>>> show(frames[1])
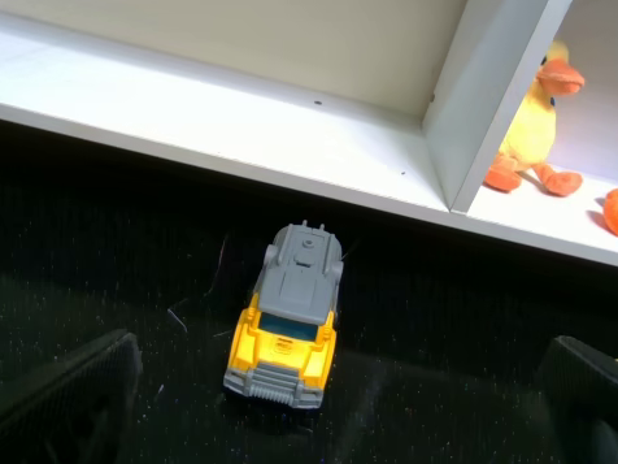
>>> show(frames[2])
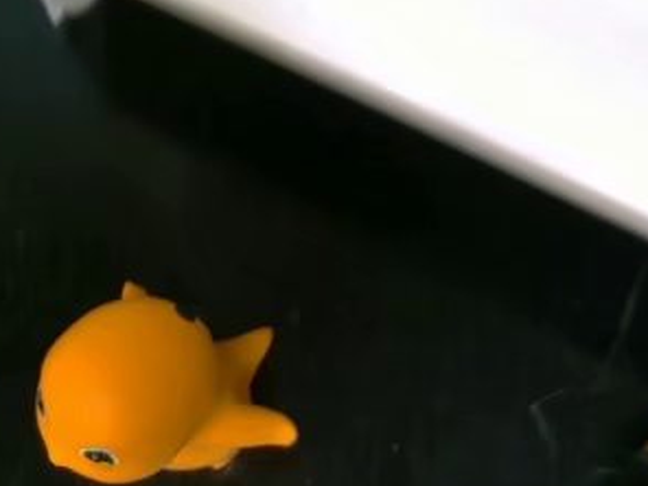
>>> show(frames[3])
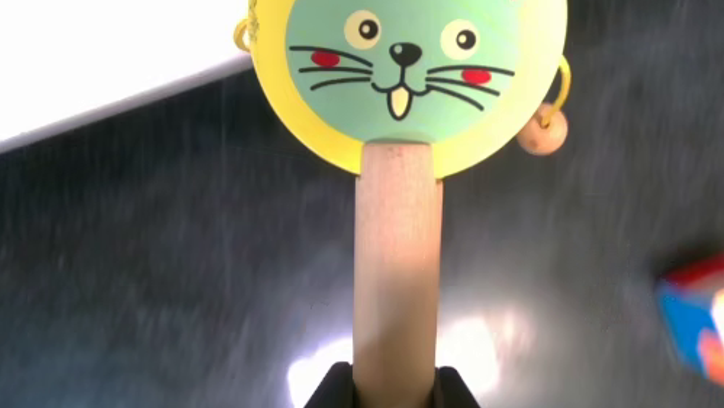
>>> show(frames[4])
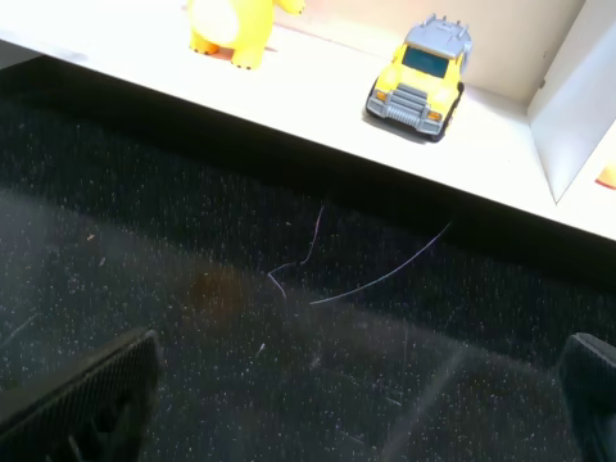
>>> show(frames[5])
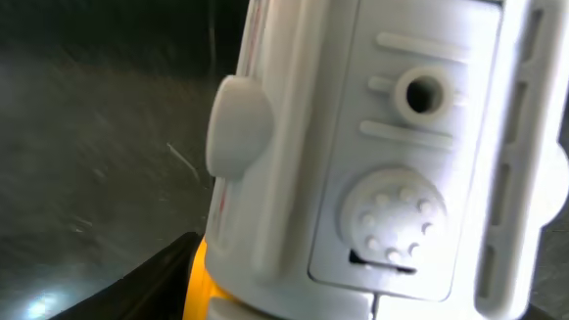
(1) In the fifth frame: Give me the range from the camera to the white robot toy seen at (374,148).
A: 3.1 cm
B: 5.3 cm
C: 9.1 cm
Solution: B
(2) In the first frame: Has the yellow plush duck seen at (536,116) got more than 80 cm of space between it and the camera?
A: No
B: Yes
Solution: A
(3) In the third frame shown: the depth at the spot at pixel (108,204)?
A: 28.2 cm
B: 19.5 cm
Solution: A
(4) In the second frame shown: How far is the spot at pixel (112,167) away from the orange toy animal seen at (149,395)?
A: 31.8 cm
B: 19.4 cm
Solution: B
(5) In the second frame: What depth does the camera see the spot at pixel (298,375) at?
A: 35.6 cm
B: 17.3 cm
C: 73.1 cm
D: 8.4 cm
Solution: A
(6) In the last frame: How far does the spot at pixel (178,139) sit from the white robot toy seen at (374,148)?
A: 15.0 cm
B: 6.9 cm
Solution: A
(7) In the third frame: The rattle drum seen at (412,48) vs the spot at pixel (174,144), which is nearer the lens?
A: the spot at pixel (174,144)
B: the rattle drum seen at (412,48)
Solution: B
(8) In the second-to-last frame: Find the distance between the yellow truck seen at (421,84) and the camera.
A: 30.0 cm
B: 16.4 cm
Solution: A
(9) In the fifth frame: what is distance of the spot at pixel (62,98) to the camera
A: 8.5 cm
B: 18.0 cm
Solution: B
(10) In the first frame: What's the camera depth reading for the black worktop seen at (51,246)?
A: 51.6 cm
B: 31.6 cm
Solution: B
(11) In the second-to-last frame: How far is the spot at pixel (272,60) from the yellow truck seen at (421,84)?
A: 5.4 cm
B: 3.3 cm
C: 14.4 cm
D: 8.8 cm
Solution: C
